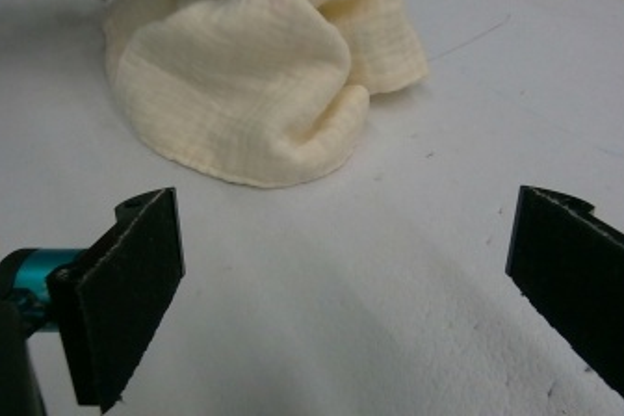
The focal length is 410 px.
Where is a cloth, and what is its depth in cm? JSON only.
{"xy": [233, 90], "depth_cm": 18.5}
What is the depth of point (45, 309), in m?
0.07
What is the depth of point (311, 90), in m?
0.18
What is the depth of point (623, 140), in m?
0.21
